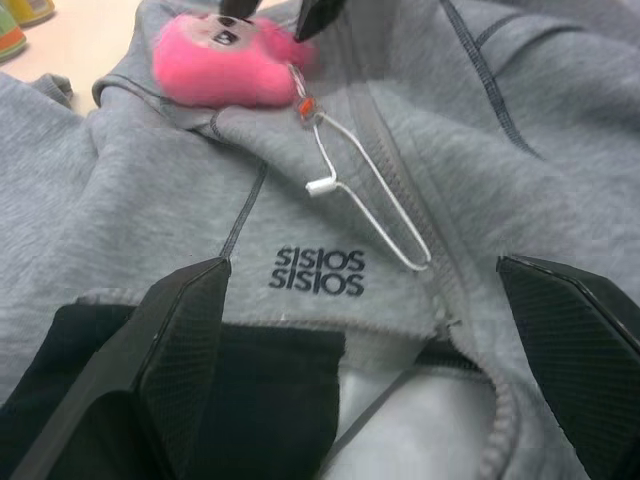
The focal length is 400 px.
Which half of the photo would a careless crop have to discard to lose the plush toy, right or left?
left
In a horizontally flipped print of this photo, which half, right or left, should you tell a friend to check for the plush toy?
right
